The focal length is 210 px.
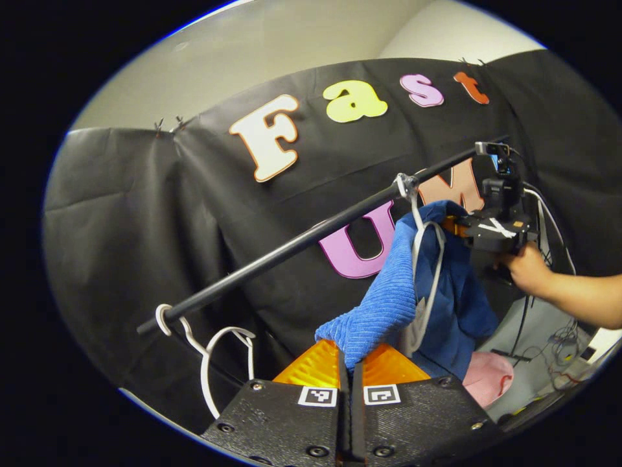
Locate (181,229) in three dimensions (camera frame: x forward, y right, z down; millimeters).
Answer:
(516, -377, -15)

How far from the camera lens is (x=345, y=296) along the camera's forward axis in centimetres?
69.5

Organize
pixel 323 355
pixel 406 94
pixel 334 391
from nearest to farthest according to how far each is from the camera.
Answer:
pixel 334 391 → pixel 323 355 → pixel 406 94

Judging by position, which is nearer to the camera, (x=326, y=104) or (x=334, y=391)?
(x=334, y=391)

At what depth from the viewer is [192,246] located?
52.4 cm

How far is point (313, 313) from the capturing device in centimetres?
70.0

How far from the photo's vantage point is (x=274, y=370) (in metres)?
0.57

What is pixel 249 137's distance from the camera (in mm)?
621

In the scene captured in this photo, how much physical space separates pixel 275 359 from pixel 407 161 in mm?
931

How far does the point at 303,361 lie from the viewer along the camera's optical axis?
0.09 m

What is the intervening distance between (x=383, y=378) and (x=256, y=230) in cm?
63.1

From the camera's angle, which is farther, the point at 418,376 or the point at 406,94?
the point at 406,94

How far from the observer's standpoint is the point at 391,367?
80 mm

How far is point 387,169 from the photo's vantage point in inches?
24.68

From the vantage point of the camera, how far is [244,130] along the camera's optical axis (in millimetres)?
617

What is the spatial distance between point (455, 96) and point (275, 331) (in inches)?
53.51

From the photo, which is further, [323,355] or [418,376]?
[323,355]

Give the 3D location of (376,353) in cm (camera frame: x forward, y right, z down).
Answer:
(9.6, 3.4, 7.8)

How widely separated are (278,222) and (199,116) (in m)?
0.61

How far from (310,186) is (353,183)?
13.9cm

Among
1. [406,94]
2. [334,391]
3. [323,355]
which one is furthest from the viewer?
[406,94]

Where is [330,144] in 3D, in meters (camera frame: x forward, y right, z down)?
(0.619, 0.054, -0.331)

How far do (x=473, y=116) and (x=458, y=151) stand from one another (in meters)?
0.26
